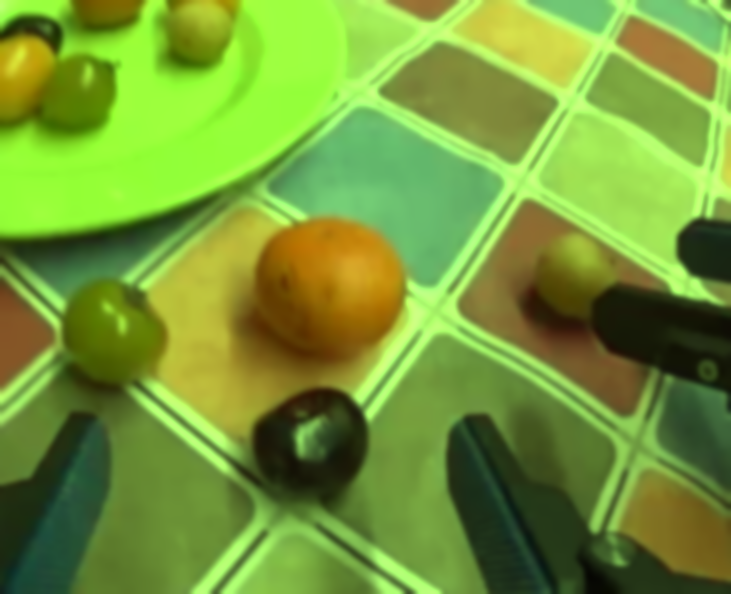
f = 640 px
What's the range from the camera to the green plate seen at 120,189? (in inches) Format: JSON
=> {"value_in": 7.3}
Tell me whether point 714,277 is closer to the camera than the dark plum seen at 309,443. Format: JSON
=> {"value": false}
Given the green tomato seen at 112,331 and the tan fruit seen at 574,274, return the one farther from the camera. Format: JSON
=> {"value": "tan fruit"}
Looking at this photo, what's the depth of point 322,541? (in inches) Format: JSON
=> {"value_in": 6.0}
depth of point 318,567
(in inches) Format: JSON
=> {"value_in": 5.8}
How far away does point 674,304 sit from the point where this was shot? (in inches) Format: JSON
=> {"value_in": 5.5}
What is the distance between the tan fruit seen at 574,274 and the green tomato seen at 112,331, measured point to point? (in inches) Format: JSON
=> {"value_in": 5.3}
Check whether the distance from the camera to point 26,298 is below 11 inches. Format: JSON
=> {"value": true}
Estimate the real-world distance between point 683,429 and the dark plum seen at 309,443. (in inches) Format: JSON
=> {"value_in": 4.9}
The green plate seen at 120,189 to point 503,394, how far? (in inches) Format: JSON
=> {"value_in": 5.2}
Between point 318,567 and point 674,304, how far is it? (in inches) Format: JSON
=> {"value_in": 4.2}
